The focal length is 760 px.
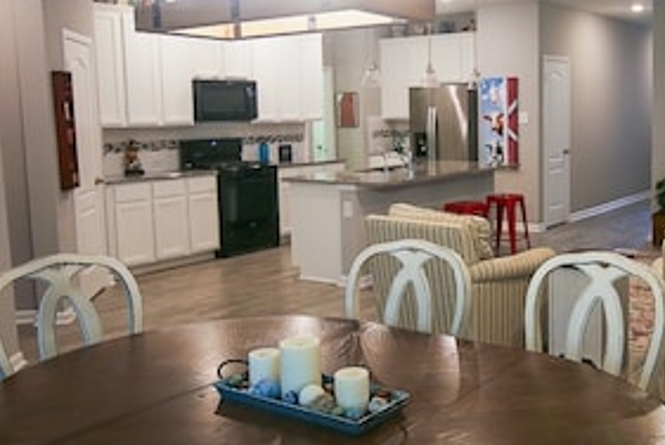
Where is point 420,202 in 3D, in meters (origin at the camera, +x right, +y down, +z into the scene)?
(0.80, -0.18, 6.72)

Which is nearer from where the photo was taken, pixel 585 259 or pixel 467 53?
pixel 585 259

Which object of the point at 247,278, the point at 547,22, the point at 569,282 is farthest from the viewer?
the point at 547,22

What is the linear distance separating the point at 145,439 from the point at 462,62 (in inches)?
303

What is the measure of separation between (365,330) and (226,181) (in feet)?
17.5

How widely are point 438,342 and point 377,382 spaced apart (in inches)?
14.3

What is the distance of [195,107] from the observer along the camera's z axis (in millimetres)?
7570

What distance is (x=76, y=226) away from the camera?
6.05 m

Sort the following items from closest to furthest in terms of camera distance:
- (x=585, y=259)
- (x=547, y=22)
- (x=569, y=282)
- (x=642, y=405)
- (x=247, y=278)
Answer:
1. (x=642, y=405)
2. (x=585, y=259)
3. (x=569, y=282)
4. (x=247, y=278)
5. (x=547, y=22)

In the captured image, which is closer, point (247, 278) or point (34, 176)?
point (34, 176)

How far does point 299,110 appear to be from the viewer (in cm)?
835

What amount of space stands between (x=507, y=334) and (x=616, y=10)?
6521 mm

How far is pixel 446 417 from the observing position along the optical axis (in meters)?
1.69

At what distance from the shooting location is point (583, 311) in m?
2.17

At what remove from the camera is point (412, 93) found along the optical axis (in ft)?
28.9

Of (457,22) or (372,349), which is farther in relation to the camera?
(457,22)

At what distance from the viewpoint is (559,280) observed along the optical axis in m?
4.10

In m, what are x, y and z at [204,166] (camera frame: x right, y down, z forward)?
(-1.20, -0.55, 7.82)

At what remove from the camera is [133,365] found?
2.24 m

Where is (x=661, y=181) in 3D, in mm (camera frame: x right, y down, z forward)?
(3271, -407, 7122)

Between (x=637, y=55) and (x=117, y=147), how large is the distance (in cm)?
719

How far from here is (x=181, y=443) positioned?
1.68 m

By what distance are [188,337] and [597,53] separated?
825 cm
